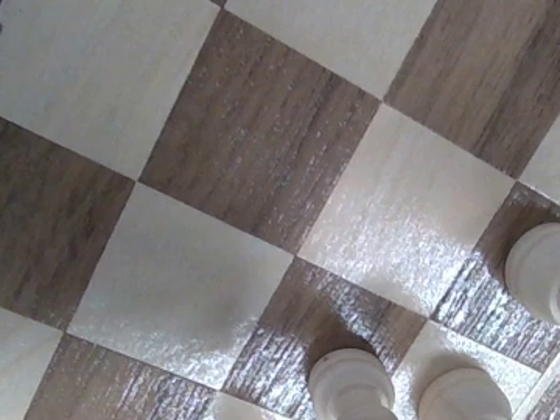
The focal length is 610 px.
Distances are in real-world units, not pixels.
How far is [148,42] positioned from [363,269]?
5.3cm

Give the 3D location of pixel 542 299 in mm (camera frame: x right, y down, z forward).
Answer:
(46, 16, 104)

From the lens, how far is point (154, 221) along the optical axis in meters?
0.105

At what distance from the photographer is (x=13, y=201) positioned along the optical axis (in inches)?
4.01

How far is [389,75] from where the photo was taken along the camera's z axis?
10.3 cm

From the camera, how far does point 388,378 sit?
11.2 cm

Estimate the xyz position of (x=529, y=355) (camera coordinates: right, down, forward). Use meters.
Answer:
(0.051, 0.030, 0.120)

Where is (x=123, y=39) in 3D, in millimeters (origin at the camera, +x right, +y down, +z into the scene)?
(-24, -26, 97)

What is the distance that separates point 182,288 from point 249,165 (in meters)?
0.025

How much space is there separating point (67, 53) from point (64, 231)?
1.11 inches

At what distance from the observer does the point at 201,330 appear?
0.111m

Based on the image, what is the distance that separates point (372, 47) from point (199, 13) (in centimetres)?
2.8

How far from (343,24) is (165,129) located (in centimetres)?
3.3

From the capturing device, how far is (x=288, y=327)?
113mm

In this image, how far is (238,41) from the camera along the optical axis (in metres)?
0.099

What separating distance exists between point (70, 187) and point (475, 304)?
76 mm

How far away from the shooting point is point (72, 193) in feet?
0.336

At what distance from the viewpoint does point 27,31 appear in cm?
9.6
